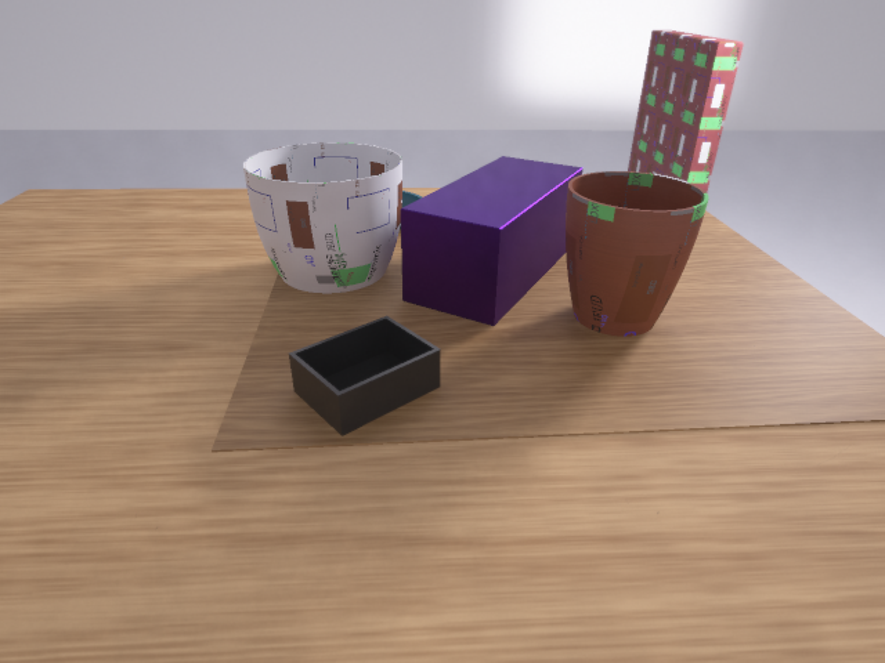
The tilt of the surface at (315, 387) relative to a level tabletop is 89°.
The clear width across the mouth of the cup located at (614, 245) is 9.3cm.
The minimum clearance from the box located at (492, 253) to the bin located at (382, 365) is 7.2cm.
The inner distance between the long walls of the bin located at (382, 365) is 5.3cm.
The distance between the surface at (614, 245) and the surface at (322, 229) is 22.3cm.
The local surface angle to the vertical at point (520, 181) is 90°.
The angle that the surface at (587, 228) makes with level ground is 86°.
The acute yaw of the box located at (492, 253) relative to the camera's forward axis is 29°.
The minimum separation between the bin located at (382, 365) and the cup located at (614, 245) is 13.2cm.
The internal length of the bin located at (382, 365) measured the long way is 7.2cm.
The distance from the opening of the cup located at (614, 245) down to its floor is 10.0cm.
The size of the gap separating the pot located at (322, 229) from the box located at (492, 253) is 2.4cm.
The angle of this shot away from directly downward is 59°.
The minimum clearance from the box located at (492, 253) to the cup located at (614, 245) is 2.9cm.
